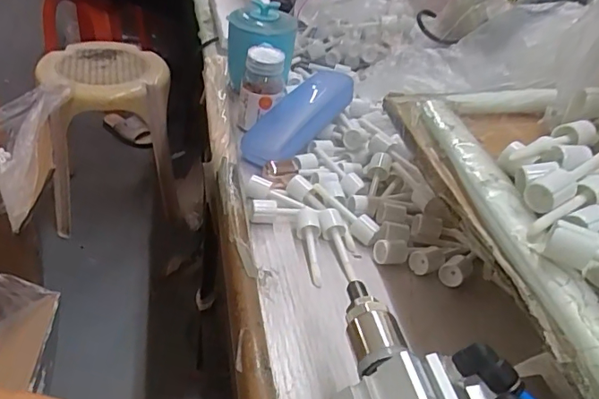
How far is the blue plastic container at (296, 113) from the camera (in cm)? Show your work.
Edges: (248, 163), (348, 75)
Actual size ≈ 14.4 cm
Size in the image = sqrt((348 - 248)^2 + (163 - 75)^2) = 133 px
Focal length ≈ 510 px
Depth = focal length * actual size / size in the image = 510 * 14.4 / 133 = 55.2 cm
